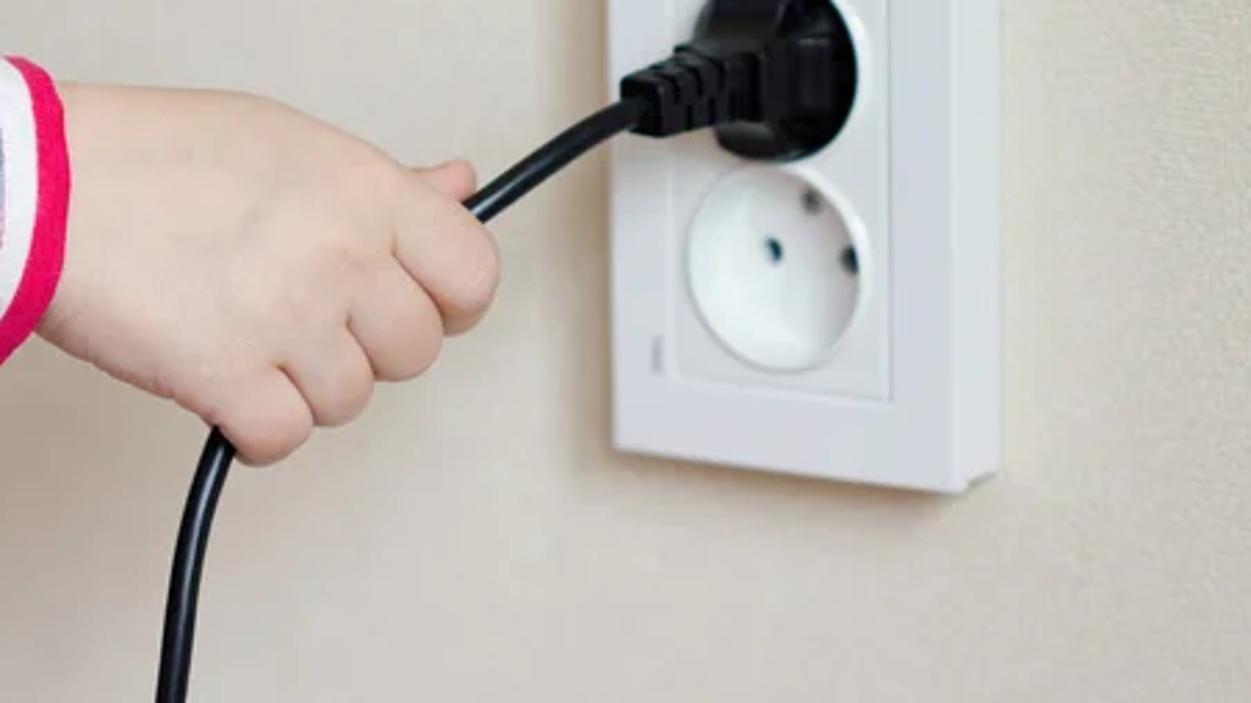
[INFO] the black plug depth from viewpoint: 77.7 cm
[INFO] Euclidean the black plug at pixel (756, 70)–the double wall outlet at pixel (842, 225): 3.7 cm
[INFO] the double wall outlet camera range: 78.7 cm
